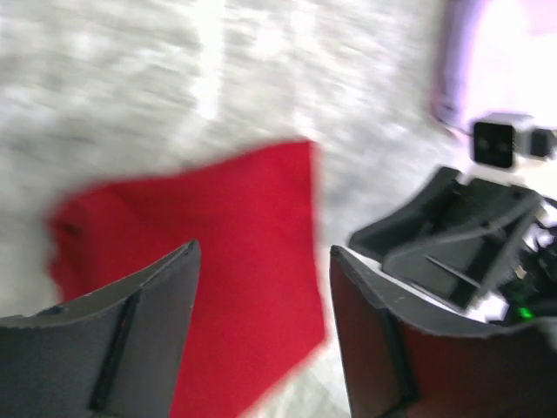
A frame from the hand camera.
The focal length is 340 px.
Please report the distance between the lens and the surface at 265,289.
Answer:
The distance between the lens and the surface at 265,289 is 11.1 inches.
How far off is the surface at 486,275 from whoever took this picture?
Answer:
Seen from the camera, the surface at 486,275 lies at a depth of 9.5 inches.
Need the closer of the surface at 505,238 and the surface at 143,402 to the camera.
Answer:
Between the surface at 143,402 and the surface at 505,238, the nearer to the camera turns out to be the surface at 143,402.
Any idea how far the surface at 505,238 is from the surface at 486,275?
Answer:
The surface at 486,275 lies at a distance from the surface at 505,238 of about 1.2 inches.
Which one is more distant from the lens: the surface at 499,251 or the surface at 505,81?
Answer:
Between the surface at 499,251 and the surface at 505,81, the object deeper in the scene is the surface at 505,81.
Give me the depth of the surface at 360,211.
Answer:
Measured from the camera, the surface at 360,211 is 17.1 inches away.
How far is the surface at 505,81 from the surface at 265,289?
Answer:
The distance from the surface at 505,81 to the surface at 265,289 is 22.3 inches.
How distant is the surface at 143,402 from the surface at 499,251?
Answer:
The distance separating the surface at 499,251 and the surface at 143,402 is roughly 9.7 inches.
